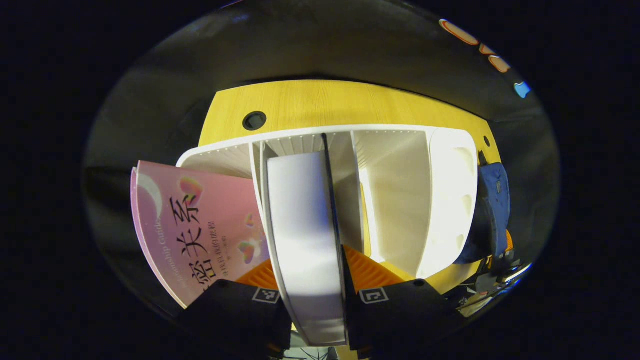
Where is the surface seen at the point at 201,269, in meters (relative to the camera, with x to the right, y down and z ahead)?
(-0.093, 0.077, 0.081)

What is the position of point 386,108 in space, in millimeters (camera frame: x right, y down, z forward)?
(146, -188, 296)

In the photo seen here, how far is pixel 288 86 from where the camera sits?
0.919 feet

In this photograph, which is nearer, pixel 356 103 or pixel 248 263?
pixel 248 263

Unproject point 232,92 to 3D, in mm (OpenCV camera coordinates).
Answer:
(-202, -239, 271)

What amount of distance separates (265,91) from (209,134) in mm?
159

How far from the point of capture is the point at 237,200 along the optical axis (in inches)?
6.16

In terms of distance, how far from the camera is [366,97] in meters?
0.29

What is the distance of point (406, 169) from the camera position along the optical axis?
6.92 inches

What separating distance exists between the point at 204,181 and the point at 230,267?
0.313 feet

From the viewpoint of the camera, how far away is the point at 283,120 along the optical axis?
0.28 m

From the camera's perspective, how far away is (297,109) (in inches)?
11.04

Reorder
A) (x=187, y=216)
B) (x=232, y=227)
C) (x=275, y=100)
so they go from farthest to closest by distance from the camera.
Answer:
1. (x=275, y=100)
2. (x=232, y=227)
3. (x=187, y=216)

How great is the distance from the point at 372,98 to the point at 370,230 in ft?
1.06

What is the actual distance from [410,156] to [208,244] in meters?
0.22

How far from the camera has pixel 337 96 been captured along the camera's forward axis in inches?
11.35

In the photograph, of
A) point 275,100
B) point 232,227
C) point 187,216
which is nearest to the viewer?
point 187,216

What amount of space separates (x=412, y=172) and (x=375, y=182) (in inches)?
4.91

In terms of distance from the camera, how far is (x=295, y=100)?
0.28 metres

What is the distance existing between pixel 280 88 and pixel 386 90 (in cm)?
24.8

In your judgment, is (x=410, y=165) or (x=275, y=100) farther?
(x=275, y=100)

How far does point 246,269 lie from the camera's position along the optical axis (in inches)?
5.54

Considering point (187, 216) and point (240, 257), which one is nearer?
point (187, 216)
